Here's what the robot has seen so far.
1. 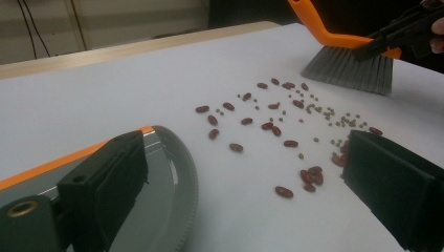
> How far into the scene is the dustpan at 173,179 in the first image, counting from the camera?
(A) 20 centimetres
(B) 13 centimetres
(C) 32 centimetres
A
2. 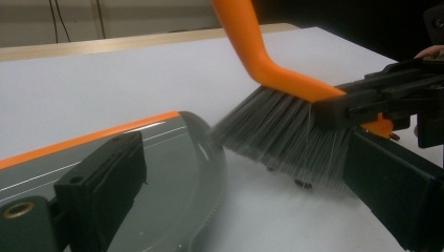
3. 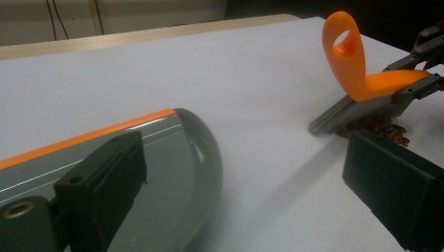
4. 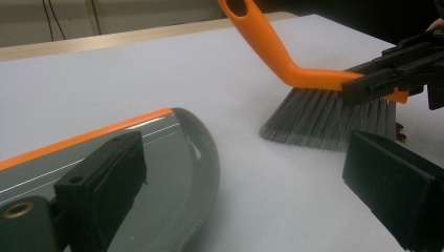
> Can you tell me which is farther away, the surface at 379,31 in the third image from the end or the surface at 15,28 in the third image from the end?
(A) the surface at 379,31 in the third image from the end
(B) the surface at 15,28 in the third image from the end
B
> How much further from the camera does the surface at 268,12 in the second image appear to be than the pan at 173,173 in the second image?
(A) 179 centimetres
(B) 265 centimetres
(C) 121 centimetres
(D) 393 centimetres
C
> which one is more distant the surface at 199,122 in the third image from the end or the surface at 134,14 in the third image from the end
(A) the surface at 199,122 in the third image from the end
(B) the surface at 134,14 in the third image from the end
B
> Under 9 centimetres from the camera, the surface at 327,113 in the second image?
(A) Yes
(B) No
B
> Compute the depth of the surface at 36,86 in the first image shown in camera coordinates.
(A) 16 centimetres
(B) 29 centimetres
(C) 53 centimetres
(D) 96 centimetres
B
